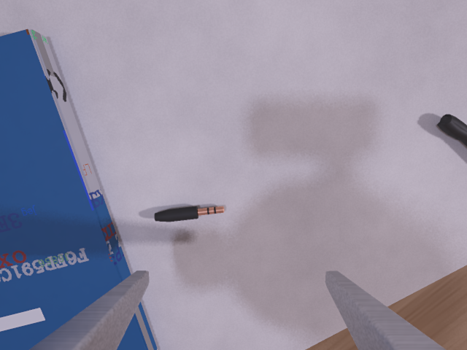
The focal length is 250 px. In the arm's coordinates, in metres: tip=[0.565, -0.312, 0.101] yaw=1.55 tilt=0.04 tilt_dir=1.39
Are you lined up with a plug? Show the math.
Plug: pixel (185, 214)
Spot straight below the gripper: (234, 242)
Error right in the image ~ -0.025 m
Error up in the image ~ 0.019 m
Image right, in the arm's axes = (cos(yaw), sin(yaw)) = (cos(1.55), sin(1.55)) = (0.021, 1.000)
Image up, in the arm's axes = (-sin(yaw), cos(yaw)) = (-1.000, 0.021)
Move = error right * image right + error up * image up = -0.025 * (0.021, 1.000) + 0.019 * (-1.000, 0.021) = (-0.020, -0.025) m
New position = tip + move = (0.565, -0.312) + (-0.020, -0.025) = (0.545, -0.337) m
Distance to move = sqrt((-0.020)**2 + (-0.025)**2) = 0.032 m
Lined up (within 0.02 m)? 0.032 >= 0.02, so no
